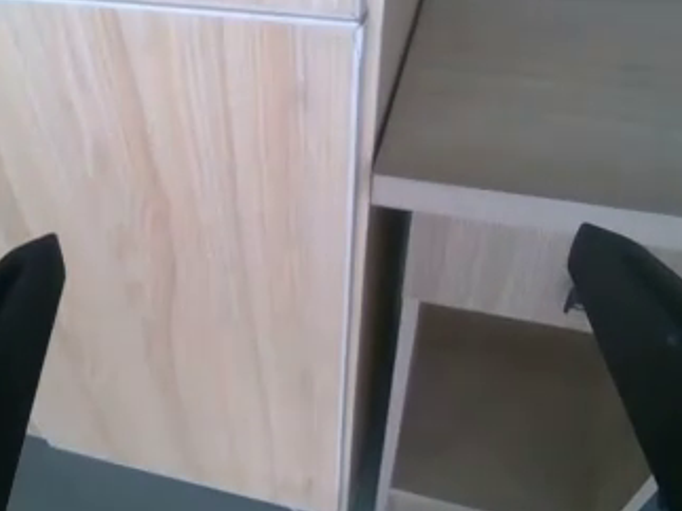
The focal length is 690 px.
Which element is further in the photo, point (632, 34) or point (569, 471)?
point (569, 471)

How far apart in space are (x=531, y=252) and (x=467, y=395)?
1.654ft

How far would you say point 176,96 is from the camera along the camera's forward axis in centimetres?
45.1

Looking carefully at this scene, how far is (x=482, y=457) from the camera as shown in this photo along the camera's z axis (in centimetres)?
92.3

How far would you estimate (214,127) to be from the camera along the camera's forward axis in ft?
1.525

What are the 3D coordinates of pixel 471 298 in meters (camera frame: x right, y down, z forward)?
(0.101, 0.034, 0.559)

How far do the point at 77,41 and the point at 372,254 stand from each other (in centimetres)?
26.7

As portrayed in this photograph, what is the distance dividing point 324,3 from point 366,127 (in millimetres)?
92

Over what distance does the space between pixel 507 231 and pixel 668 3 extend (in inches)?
10.54

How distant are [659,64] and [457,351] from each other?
54.2 cm

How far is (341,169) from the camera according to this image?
0.475m

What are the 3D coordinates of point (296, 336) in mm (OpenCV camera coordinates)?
(-41, 73, 620)

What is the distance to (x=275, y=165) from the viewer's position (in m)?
0.480

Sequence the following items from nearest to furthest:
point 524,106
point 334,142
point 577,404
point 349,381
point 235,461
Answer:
point 334,142, point 524,106, point 349,381, point 235,461, point 577,404

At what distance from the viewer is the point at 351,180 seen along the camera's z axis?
0.480 meters

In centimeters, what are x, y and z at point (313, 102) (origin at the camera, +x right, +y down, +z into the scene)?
(-1.8, -9.6, 43.9)

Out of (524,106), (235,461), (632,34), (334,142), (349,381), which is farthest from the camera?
(235,461)

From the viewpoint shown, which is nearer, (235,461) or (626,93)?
(626,93)

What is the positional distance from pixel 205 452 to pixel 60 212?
399mm

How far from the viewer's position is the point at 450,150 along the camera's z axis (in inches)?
19.40

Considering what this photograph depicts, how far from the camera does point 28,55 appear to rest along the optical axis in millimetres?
445

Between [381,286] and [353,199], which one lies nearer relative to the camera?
[353,199]

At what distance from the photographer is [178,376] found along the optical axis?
0.709 metres
